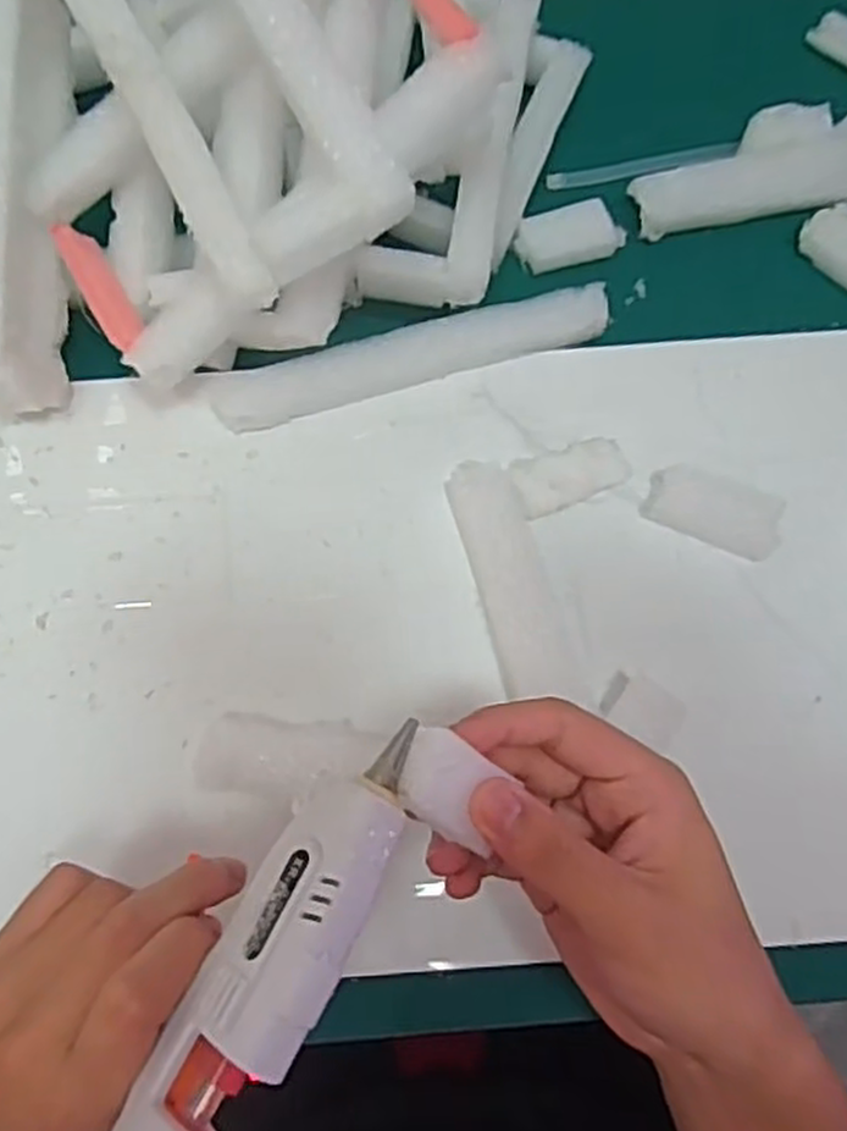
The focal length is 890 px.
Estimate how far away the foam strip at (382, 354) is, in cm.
46.5
